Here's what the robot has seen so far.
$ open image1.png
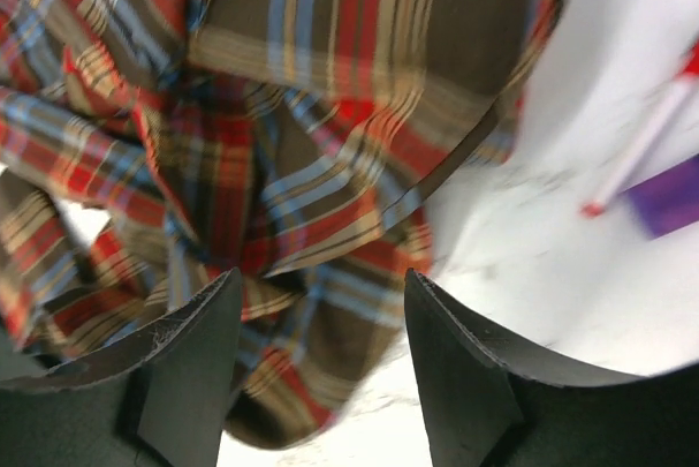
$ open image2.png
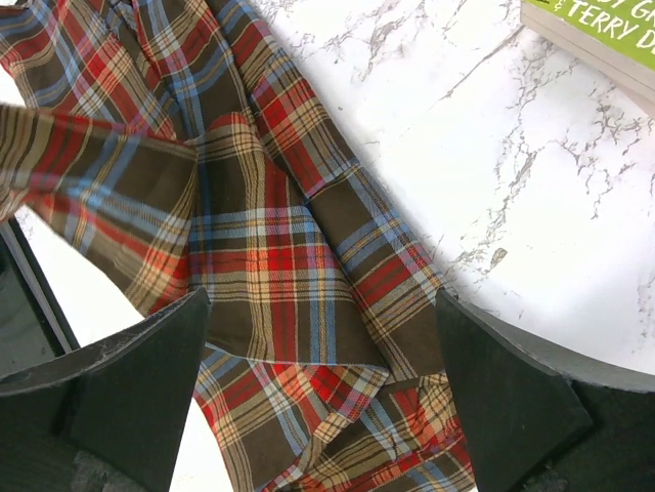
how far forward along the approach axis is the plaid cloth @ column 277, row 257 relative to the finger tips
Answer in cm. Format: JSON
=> {"answer_cm": 10.6}
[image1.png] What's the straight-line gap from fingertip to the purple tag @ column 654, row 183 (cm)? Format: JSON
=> {"answer_cm": 16.6}
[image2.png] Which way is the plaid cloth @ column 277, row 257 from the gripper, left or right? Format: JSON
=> {"answer": "left"}
